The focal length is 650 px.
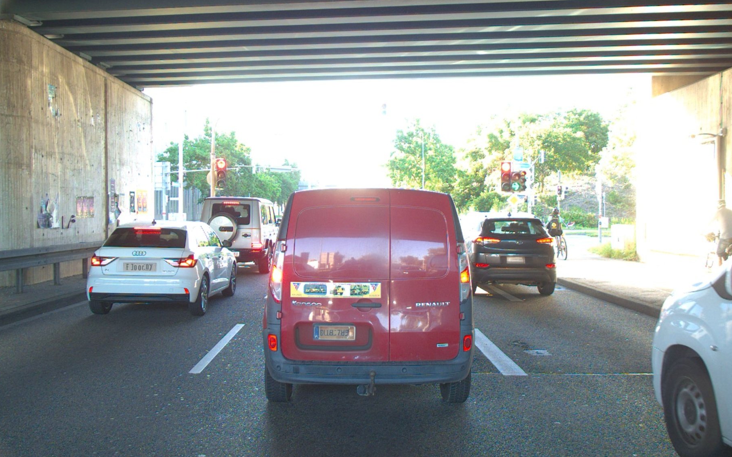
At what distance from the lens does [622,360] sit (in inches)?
290

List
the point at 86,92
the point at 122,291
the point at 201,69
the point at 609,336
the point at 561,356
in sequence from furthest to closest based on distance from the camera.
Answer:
the point at 201,69
the point at 86,92
the point at 122,291
the point at 609,336
the point at 561,356

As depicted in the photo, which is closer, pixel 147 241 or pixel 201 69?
pixel 147 241

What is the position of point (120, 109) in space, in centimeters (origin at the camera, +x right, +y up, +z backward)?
(-648, 301, -1733)

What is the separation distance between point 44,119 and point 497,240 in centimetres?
927

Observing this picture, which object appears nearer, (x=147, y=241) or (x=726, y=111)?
(x=147, y=241)

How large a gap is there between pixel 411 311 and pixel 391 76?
47.8 feet

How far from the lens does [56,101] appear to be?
44.5ft

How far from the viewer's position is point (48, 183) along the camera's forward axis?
13249 mm

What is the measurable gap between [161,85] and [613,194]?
56727mm

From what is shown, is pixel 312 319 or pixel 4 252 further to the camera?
pixel 4 252

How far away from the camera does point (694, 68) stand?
17.9 m

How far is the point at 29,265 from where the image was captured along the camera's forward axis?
35.3 ft

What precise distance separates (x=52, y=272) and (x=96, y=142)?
3.63 m

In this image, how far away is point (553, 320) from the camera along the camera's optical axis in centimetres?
1009

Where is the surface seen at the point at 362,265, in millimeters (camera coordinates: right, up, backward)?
(-27, -277, -5065)

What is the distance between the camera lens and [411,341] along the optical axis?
5.08 metres

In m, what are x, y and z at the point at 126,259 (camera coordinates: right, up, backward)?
(-3.54, -0.43, -9.71)

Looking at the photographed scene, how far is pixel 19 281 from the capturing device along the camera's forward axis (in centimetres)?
1127

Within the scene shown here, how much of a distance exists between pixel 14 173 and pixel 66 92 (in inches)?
104

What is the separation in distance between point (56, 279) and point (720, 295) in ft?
41.0

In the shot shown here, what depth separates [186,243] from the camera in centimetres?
994

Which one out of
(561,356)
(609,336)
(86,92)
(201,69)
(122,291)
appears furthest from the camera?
(201,69)
